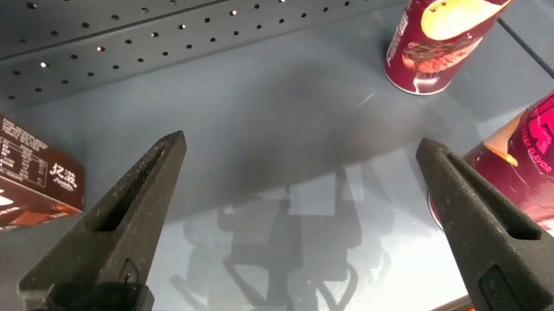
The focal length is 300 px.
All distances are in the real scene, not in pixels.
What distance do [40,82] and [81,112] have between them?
0.042 meters

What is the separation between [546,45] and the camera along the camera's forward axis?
31.9 cm

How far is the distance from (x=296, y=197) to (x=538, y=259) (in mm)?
182

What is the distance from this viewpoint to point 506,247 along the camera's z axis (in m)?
0.075

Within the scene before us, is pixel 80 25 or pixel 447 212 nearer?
pixel 447 212

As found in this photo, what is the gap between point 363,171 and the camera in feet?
0.838

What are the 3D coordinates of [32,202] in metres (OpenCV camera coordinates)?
(-0.171, 0.033, 0.207)

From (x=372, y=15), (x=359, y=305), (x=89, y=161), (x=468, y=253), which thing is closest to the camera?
(x=468, y=253)

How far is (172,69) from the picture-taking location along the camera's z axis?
0.309 metres

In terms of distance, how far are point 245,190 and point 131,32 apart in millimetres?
175

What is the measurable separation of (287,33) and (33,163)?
0.260 m

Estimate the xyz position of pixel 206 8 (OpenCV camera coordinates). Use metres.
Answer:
(-0.064, -0.134, 0.274)

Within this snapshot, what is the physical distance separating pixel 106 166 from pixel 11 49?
0.119 metres

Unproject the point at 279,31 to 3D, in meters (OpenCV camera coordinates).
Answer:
(0.003, -0.134, 0.324)

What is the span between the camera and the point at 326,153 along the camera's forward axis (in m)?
0.264

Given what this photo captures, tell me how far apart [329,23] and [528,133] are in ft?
0.805

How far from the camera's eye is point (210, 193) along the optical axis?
0.249 metres

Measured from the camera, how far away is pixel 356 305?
210mm

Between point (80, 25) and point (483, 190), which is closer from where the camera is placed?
point (483, 190)

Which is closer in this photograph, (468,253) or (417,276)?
(468,253)

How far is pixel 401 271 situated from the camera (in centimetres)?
22.1

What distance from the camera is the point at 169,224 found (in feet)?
0.780

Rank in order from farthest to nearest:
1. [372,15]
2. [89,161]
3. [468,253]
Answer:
1. [372,15]
2. [89,161]
3. [468,253]
